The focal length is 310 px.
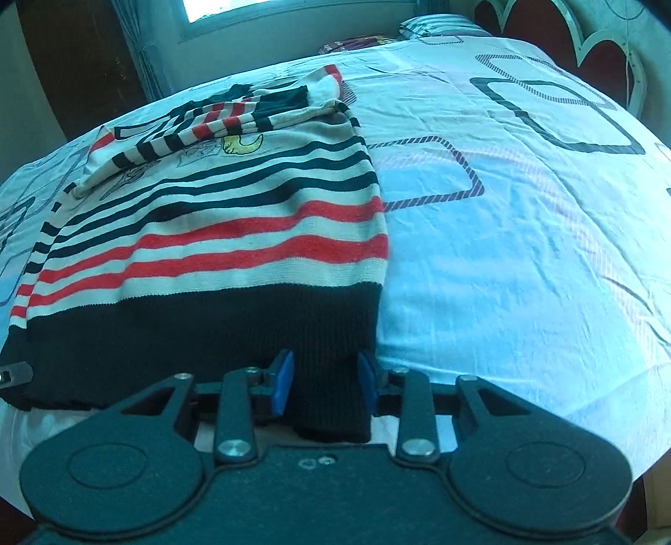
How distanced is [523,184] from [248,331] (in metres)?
0.252

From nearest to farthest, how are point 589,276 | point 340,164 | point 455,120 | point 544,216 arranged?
point 589,276 < point 544,216 < point 340,164 < point 455,120

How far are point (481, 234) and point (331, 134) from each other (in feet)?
0.621

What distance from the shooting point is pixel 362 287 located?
0.578 feet

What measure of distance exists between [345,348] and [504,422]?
10.1 centimetres

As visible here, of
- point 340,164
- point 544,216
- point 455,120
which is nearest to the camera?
point 544,216

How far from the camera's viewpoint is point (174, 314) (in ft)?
0.604

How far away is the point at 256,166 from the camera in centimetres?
28.7

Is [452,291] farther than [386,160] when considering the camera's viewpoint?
No

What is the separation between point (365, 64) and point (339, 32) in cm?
156.3

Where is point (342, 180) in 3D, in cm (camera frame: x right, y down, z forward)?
(1.1, -8.7, 24.7)

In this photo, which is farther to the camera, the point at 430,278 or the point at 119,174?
the point at 119,174

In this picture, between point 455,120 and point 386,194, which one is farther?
point 455,120

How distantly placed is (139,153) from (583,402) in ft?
1.630

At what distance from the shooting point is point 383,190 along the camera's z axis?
0.779ft

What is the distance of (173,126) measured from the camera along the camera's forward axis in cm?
39.0

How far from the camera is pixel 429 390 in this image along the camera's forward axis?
0.084m

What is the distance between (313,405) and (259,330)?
58mm

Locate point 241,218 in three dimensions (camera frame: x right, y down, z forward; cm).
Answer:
(-6.8, -5.2, 23.2)

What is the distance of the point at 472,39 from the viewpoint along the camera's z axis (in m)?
0.533

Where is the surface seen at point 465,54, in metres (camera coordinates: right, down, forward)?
(0.295, -0.500, 0.484)

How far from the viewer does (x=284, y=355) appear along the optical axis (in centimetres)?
12.7

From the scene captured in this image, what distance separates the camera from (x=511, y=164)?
0.803 feet
